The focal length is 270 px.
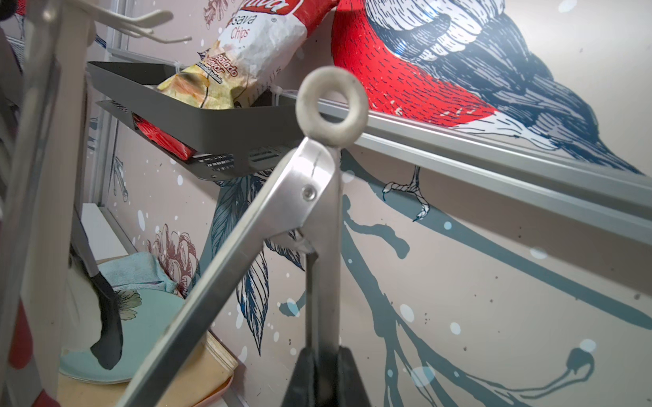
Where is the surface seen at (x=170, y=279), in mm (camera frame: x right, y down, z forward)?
(-353, 161, 597)

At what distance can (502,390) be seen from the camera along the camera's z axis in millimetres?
251

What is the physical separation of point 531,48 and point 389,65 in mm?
134

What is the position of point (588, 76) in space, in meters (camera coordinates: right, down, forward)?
(0.200, -0.090, 0.208)

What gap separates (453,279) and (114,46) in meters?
1.00

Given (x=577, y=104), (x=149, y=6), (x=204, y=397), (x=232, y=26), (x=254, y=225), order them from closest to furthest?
1. (x=254, y=225)
2. (x=577, y=104)
3. (x=232, y=26)
4. (x=204, y=397)
5. (x=149, y=6)

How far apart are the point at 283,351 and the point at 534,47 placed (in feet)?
1.51

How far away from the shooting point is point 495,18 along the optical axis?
0.25m

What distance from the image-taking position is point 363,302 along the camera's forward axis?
34.4 cm

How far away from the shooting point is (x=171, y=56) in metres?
0.64

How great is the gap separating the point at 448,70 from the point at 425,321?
24.9cm

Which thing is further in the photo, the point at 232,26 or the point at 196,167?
the point at 232,26

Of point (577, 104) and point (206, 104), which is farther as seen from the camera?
point (206, 104)

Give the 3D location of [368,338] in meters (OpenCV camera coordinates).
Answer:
(0.054, 0.162, 0.340)

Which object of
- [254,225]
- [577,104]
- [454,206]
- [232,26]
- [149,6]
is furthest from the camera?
[149,6]

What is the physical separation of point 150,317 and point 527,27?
63.1 cm

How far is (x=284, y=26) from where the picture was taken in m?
0.30

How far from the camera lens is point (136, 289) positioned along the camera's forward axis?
501 millimetres

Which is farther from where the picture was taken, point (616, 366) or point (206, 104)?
point (206, 104)

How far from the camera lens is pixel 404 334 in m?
0.31

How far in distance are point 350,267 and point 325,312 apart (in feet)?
0.91

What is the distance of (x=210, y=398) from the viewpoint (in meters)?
0.37

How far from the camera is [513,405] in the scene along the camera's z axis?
0.25 metres
